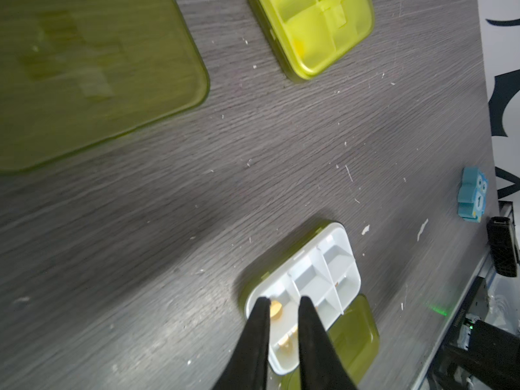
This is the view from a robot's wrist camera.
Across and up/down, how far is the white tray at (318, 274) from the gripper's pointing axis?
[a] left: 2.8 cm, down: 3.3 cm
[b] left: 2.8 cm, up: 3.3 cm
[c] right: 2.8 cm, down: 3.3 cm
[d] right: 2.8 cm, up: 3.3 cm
[c]
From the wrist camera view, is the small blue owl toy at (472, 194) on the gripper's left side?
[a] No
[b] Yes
[a]
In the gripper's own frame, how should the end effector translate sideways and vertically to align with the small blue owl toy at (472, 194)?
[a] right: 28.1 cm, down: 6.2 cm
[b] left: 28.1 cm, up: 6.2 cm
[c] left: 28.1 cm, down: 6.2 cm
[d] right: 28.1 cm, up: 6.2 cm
[a]
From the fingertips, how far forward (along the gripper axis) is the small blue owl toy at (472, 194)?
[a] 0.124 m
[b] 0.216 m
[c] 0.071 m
[b]
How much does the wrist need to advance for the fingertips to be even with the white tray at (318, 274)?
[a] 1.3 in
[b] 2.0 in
[b]
